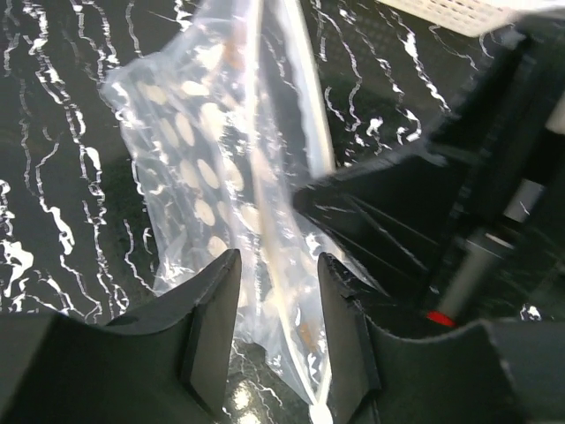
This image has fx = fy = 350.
Is the white basket at <471, 18> less than 20 cm from where the fingers end?
a. Yes
b. No
b
